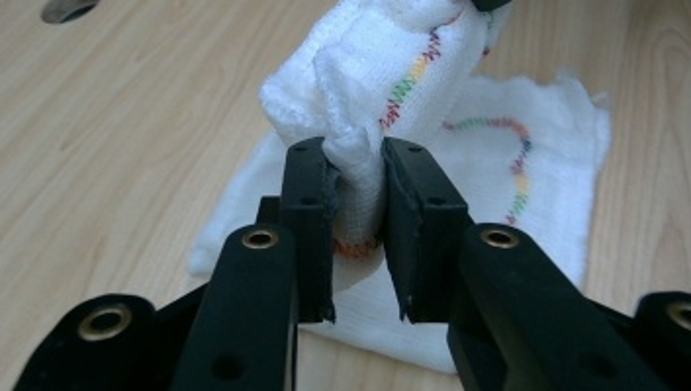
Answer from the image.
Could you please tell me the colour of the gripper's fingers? Black
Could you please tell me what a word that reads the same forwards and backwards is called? It is called a palindrome.
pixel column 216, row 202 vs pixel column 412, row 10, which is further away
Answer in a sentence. Of pixel column 216, row 202 and pixel column 412, row 10, the one with the larger depth is pixel column 216, row 202.
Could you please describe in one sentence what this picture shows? A black gripper is pinching a white cloth with multicoloured zigzag stitching above a light wooden surface.
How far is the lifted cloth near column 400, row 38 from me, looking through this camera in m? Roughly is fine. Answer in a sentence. The lifted cloth near column 400, row 38 lies at roughly 0.11 m from the camera.
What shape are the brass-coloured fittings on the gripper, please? They are round, like small rings.
